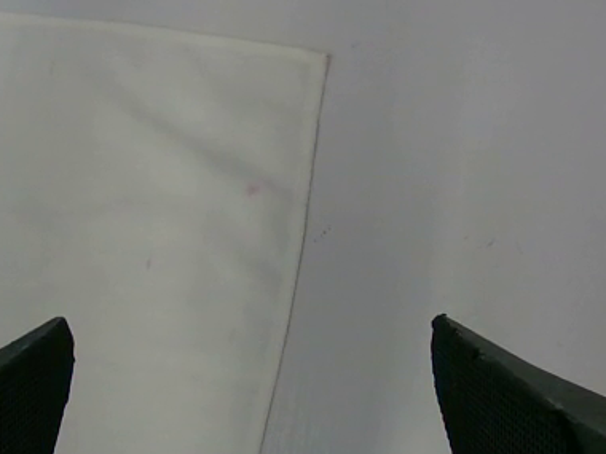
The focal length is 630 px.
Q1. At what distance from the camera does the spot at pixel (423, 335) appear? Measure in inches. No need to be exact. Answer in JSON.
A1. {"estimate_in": 16}

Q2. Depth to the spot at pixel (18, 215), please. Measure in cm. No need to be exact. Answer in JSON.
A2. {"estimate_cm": 43}

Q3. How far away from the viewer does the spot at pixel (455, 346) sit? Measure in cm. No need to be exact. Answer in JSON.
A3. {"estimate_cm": 13}

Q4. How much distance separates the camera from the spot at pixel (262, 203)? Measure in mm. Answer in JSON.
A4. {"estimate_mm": 422}

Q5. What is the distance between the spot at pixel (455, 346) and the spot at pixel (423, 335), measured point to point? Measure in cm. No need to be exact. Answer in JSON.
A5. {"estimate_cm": 27}

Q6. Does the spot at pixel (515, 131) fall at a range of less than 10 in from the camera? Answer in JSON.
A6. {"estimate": false}

